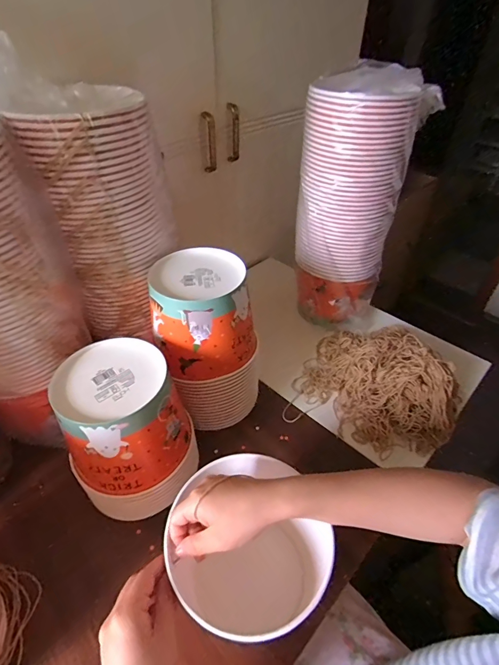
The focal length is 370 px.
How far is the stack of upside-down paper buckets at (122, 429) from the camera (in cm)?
48.5
